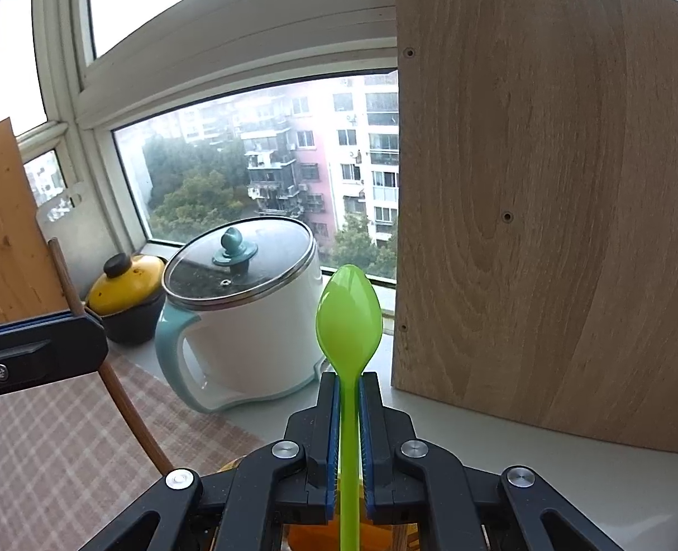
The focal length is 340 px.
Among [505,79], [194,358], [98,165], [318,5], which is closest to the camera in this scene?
[505,79]

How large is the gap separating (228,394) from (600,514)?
0.404m

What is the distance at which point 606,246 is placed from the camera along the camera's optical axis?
0.198 meters

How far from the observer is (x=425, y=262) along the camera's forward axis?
0.937 ft

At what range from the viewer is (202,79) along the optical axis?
0.359m

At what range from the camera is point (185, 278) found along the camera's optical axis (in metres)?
0.323

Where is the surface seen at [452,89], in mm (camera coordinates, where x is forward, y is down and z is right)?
(215, -137, 81)

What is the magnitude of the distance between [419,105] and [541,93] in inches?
3.65

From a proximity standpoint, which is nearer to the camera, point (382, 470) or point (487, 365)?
point (382, 470)

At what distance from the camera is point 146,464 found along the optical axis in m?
0.297

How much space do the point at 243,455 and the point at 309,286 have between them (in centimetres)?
18.8

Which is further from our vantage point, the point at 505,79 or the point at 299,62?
the point at 299,62

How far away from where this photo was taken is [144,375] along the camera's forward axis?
41.2cm

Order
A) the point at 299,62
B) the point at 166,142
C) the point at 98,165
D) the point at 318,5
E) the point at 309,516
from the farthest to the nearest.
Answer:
the point at 98,165 → the point at 166,142 → the point at 299,62 → the point at 318,5 → the point at 309,516

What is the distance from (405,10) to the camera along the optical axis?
0.202 meters

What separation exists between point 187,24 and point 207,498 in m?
0.466

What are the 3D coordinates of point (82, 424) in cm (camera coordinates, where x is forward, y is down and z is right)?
(34.0, 19.6, -35.3)

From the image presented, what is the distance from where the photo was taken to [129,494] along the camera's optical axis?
0.862 ft

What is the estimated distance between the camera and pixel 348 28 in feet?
0.821

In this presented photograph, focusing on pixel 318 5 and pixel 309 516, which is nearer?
pixel 309 516

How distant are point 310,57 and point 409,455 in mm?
357

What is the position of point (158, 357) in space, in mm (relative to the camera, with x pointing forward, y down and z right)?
(285, 75, -171)

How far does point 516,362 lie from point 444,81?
0.244 m
